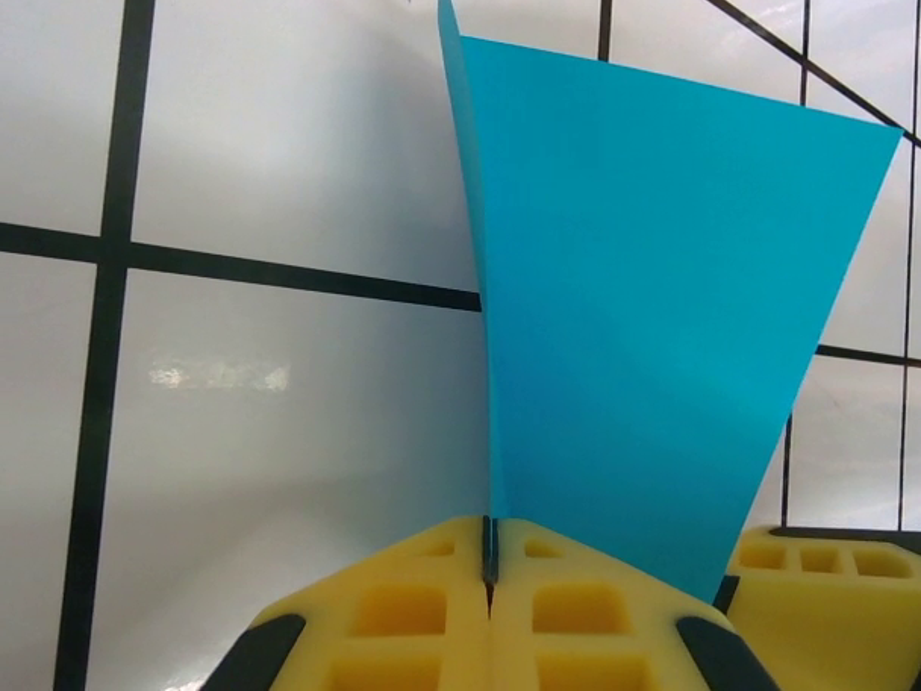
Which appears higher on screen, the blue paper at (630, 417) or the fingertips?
the blue paper at (630, 417)

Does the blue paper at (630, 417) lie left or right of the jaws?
right

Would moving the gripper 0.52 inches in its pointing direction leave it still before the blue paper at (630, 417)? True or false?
true

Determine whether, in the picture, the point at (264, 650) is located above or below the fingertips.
below

